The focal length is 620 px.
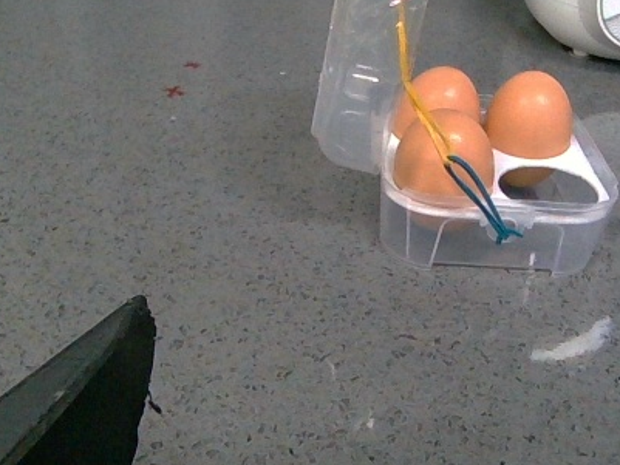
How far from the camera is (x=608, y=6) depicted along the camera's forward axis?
0.412 meters

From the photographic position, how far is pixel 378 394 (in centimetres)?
21.0

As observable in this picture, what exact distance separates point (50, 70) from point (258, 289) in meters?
0.276

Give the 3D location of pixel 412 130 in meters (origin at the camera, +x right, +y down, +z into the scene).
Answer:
(0.042, -0.042, 0.248)

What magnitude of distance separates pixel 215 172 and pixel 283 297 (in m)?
0.103

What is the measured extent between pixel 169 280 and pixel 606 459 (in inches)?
6.70

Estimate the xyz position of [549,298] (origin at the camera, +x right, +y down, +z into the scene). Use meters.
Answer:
(0.098, 0.027, 0.248)

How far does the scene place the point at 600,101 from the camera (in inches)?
16.19

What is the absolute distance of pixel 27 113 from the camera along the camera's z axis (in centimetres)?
37.7

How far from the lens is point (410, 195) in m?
0.245

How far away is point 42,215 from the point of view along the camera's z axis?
11.43 inches

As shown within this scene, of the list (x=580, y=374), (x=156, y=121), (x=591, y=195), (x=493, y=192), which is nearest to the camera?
(x=580, y=374)

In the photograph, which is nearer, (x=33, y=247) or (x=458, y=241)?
(x=458, y=241)

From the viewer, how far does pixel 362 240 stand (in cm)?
27.8

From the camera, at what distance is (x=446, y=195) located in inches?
9.49

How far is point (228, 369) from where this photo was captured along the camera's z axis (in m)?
0.218

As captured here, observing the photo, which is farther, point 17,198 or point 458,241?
point 17,198

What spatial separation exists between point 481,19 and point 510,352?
0.426 m

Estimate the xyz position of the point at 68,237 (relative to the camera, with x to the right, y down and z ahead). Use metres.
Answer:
(-0.105, 0.002, 0.278)

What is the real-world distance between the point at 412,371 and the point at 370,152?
3.51 inches

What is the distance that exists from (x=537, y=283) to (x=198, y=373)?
141 mm

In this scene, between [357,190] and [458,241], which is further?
[357,190]

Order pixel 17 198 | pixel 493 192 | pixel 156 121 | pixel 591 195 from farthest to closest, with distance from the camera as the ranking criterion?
pixel 156 121 → pixel 17 198 → pixel 591 195 → pixel 493 192
